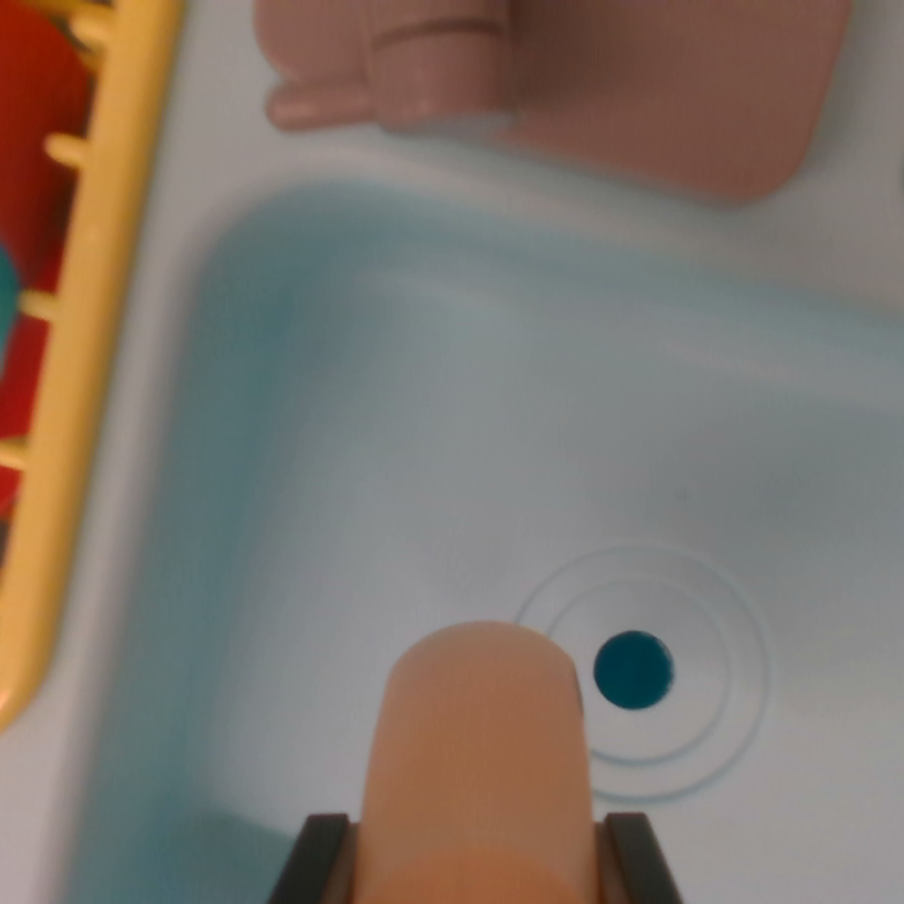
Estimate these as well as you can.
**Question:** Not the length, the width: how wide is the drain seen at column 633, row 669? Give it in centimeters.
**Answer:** I'd put it at 1.8 centimeters.

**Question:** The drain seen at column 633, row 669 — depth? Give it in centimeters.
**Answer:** Depth: 25.9 centimeters.

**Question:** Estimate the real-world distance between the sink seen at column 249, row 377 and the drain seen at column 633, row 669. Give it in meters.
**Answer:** 0.107 meters or so.

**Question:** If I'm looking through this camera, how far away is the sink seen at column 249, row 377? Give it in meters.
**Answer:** Maybe 0.230 meters.

